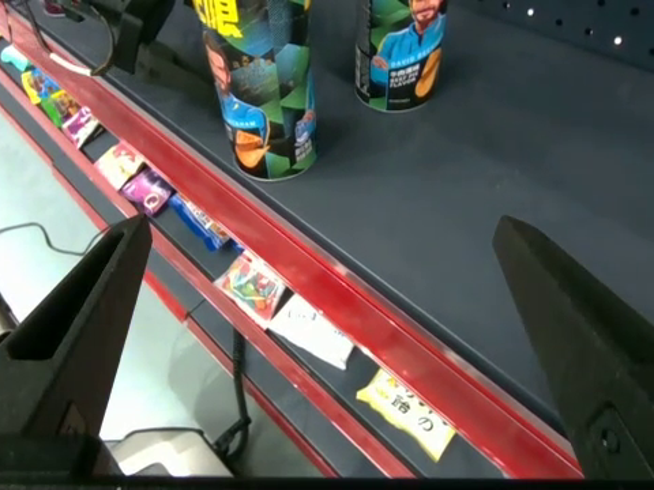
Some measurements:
What distance separates the spot at pixel (275, 183) from the spot at pixel (453, 340)? [millimetres] Answer: 156
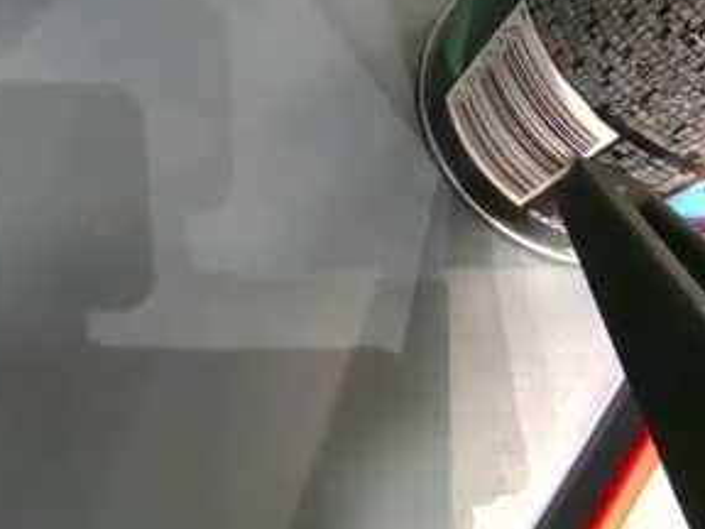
What distance separates the spot at pixel (664, 37) from the spot at pixel (488, 143)? [millimetres] Answer: 41
